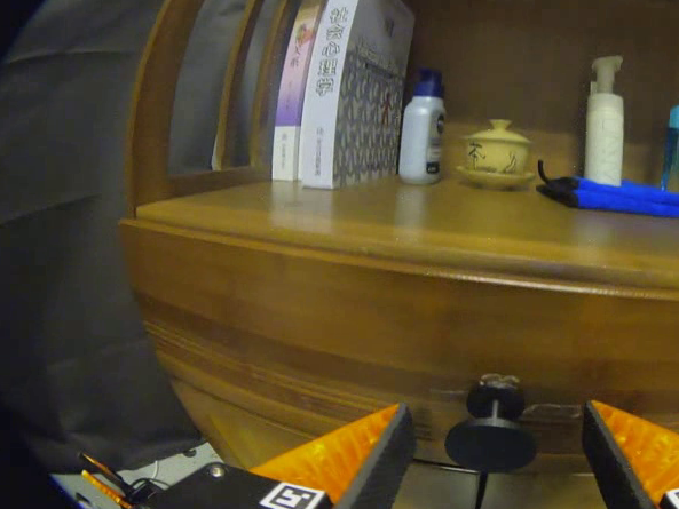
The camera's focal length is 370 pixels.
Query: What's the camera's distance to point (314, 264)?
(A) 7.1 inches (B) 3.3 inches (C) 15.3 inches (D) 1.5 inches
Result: (A)
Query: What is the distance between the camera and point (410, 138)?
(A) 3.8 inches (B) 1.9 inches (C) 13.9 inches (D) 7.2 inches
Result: (C)
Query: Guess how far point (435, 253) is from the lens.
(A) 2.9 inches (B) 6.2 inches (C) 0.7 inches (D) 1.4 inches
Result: (B)
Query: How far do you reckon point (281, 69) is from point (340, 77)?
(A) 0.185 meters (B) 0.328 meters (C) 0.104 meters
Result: (C)
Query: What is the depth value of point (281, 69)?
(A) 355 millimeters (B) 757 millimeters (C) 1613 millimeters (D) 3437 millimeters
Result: (A)
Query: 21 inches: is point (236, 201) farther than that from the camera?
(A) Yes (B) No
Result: (B)
